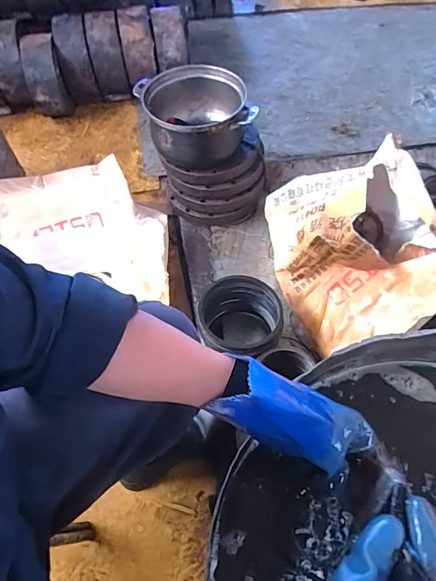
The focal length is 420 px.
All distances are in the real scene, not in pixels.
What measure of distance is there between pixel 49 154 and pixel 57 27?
0.340 m

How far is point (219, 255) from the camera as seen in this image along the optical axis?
0.987m

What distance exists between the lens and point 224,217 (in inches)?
39.59

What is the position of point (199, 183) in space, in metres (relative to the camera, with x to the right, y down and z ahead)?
(-0.040, -0.235, 0.951)

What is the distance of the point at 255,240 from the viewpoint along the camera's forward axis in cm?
100.7

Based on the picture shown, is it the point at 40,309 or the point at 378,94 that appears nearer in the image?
the point at 40,309

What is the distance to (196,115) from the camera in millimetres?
1022

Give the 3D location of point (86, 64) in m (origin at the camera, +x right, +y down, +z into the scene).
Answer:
(-0.370, -0.635, 1.241)

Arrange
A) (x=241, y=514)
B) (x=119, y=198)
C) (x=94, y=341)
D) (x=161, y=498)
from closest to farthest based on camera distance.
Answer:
(x=94, y=341), (x=241, y=514), (x=161, y=498), (x=119, y=198)

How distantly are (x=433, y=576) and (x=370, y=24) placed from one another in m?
1.634

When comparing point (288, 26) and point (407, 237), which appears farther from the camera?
point (288, 26)

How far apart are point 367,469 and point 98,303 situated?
30.6 cm

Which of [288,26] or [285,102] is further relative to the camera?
[288,26]

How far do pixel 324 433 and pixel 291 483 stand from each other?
0.156m

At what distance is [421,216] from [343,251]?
0.189 meters

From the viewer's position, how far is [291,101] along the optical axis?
131.1cm

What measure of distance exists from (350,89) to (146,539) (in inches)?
51.07

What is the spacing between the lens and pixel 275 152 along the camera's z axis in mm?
1181

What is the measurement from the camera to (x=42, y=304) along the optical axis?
0.337m

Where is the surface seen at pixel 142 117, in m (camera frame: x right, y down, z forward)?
(-0.229, -0.526, 1.329)

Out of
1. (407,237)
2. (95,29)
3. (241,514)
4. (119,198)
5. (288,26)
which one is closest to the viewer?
(241,514)

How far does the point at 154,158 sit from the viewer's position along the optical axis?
1.236 meters

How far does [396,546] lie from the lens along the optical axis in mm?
306
